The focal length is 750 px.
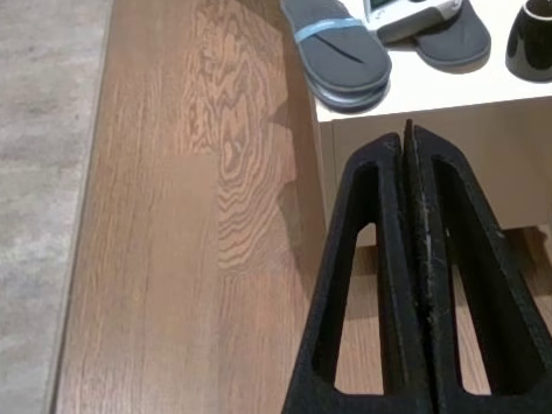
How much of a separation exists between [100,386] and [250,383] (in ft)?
0.79

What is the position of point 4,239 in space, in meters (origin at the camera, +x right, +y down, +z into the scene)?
(-0.511, 0.060, 1.454)

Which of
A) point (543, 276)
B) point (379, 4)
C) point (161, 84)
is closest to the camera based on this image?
point (379, 4)

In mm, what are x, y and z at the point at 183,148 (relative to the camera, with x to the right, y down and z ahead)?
(-192, -122, 1565)

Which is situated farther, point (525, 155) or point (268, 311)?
point (268, 311)

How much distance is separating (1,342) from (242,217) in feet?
1.53

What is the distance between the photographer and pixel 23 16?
191.0 cm

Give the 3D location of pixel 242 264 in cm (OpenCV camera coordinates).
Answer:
(-6.3, 10.2, 136.7)

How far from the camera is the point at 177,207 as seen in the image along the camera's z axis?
146.8cm

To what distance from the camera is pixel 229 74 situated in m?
1.71

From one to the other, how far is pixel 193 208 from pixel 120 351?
319mm

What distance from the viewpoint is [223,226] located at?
1428mm

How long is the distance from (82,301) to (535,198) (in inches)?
31.28

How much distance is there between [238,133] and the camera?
5.189ft

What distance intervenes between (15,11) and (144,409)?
3.856ft

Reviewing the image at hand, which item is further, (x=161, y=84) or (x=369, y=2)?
(x=161, y=84)

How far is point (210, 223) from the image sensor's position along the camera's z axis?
4.707 feet

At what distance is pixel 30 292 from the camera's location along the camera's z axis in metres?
1.37

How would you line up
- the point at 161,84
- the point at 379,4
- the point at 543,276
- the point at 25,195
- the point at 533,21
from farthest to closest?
1. the point at 161,84
2. the point at 25,195
3. the point at 543,276
4. the point at 379,4
5. the point at 533,21

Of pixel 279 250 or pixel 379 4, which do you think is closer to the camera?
pixel 379 4

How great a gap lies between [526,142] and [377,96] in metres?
0.25

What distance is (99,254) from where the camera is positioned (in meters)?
1.41

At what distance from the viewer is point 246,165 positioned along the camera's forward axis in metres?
1.52
